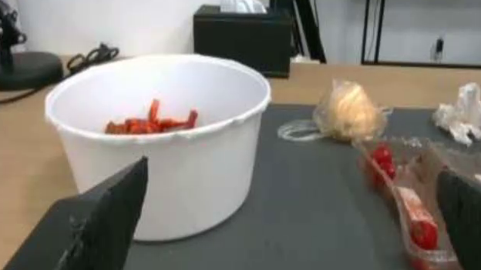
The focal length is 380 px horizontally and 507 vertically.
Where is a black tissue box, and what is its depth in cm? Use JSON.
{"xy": [253, 39], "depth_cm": 75.1}
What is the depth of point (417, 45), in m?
3.092
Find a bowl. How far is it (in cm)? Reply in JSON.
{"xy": [201, 166], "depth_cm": 33.6}
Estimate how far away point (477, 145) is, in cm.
54.8
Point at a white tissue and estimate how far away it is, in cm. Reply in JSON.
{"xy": [463, 120], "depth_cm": 56.3}
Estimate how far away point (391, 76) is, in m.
0.815
